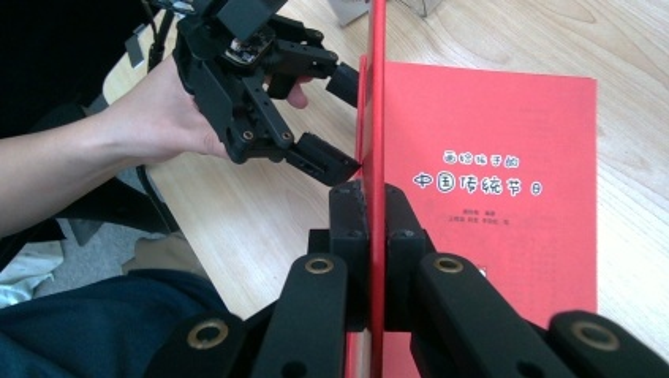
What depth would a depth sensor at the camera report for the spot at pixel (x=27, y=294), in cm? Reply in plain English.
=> It's about 141.7 centimeters away.
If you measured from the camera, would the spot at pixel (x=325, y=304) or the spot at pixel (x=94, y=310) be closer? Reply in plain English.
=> Pretty sure it's the spot at pixel (x=325, y=304).
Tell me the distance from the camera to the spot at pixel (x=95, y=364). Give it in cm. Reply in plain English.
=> That's 28.6 centimeters.
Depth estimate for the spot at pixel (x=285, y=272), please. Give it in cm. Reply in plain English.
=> It's 33.8 centimeters away.
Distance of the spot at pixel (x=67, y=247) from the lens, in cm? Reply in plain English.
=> I'd estimate 141.3 centimeters.
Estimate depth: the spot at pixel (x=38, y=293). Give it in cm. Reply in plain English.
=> 143.3 centimeters or so.
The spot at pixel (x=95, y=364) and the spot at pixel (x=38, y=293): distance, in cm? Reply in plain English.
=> I get 157.6 centimeters.
